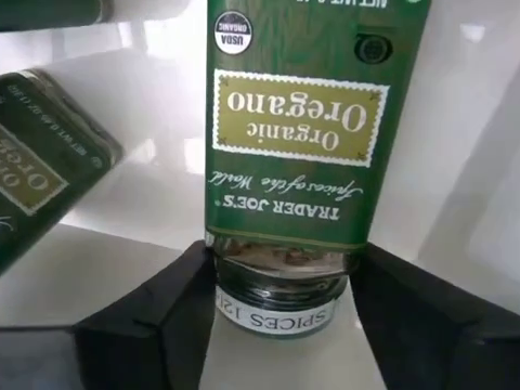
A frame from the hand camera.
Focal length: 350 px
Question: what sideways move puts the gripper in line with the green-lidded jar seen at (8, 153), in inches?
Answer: left: 3.0

